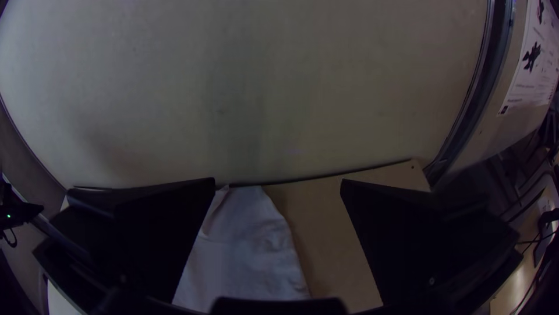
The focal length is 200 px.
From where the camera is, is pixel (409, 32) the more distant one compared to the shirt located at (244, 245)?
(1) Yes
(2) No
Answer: 2
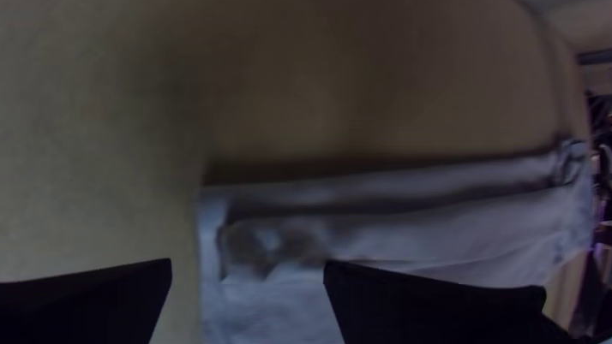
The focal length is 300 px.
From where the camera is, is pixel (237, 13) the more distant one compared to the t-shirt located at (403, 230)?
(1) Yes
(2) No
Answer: 2
